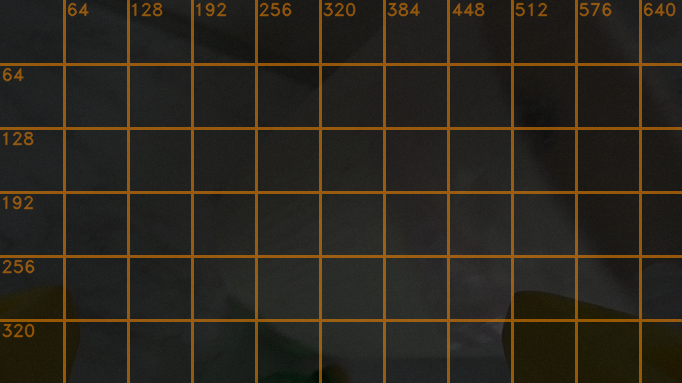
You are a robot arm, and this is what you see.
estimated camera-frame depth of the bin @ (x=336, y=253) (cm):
29.4
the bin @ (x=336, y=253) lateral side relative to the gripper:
right
